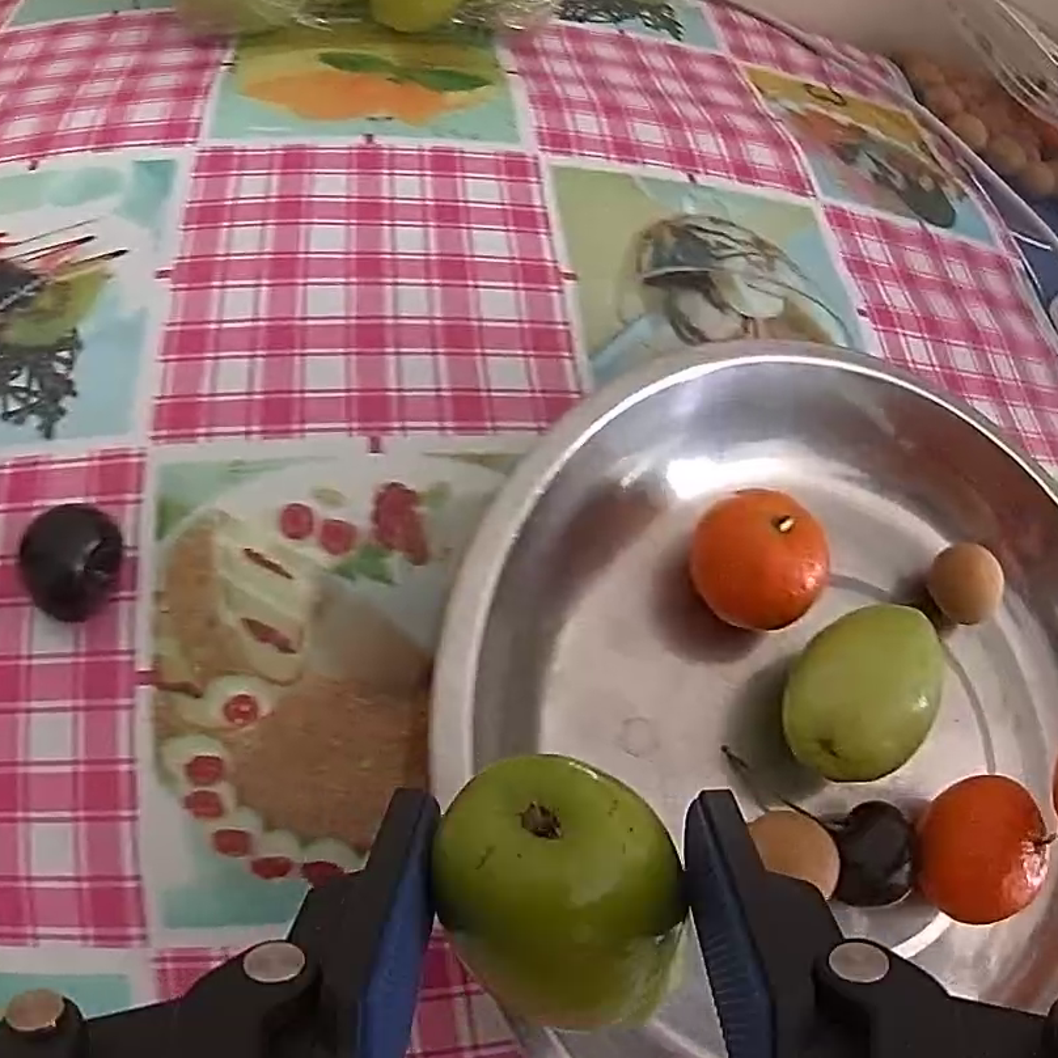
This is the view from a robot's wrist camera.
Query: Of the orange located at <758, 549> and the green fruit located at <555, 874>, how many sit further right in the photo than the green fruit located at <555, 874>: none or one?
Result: One
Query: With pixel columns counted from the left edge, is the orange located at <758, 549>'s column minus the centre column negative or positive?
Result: Positive
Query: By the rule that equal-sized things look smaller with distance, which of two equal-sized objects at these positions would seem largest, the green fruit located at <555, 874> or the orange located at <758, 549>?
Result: The green fruit
